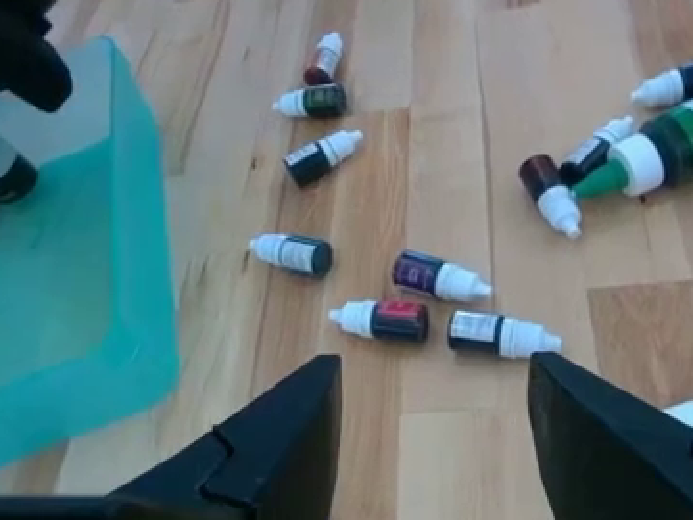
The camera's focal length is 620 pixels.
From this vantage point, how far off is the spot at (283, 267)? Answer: 0.348 m.
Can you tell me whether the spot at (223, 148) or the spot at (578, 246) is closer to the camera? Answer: The spot at (578, 246).
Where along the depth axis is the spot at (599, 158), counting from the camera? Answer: 0.301 m.
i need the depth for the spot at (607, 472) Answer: 0.074 m.
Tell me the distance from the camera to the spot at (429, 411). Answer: 0.274 m.
